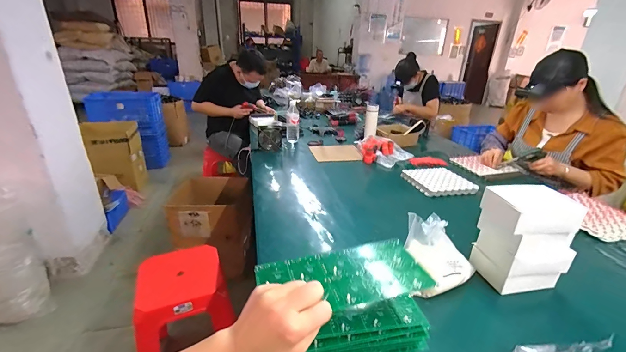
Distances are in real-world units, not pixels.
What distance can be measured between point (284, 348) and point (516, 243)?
55.4 cm

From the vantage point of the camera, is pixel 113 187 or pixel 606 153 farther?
pixel 113 187

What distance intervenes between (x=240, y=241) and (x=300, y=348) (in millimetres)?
1328

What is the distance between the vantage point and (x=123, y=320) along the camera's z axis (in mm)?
1459

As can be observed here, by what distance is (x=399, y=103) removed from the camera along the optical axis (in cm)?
276.2

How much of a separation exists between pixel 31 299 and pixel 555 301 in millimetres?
2337

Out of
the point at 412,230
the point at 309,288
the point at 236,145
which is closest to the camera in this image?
the point at 309,288

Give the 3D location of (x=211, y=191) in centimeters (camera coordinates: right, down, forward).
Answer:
(-63.4, 9.7, 180.3)

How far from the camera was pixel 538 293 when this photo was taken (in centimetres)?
67.6

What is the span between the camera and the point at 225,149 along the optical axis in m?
2.108

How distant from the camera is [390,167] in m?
1.415

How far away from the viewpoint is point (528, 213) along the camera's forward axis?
1.845ft

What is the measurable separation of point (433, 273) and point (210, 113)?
6.473ft

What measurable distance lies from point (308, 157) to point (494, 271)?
1.077 m

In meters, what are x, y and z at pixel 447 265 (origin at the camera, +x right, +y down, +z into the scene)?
(0.298, 0.199, 0.638)

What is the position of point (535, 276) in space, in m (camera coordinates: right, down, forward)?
(0.510, 0.232, 0.659)

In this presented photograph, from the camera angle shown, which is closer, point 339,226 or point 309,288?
point 309,288

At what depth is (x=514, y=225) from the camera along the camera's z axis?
579 mm

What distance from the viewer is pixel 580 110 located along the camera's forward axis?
133.4 cm

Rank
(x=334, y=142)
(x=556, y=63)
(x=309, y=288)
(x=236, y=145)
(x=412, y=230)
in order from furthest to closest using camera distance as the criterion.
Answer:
(x=236, y=145), (x=334, y=142), (x=556, y=63), (x=412, y=230), (x=309, y=288)

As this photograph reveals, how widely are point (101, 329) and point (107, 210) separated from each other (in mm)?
1009

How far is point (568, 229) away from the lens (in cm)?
60.8

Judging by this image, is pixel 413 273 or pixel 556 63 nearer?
pixel 413 273
